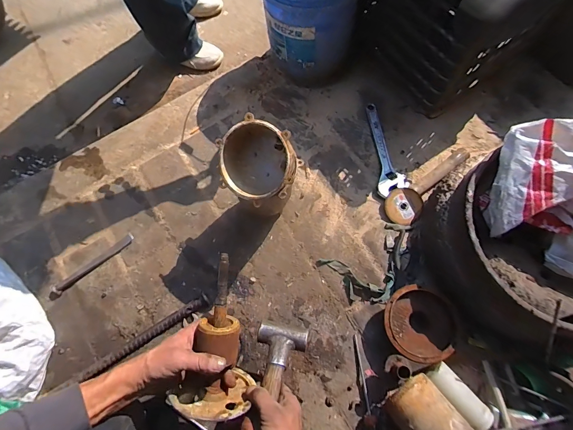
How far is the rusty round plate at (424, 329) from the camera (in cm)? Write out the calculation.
Endpoints: (419, 287), (419, 364)
True size ~ 15.6 cm
Apparent size = 364 - 287 = 77 px
Focal length ~ 310 px
Depth = focal length * true size / apparent size = 310 * 15.6 / 77 = 62.8 cm
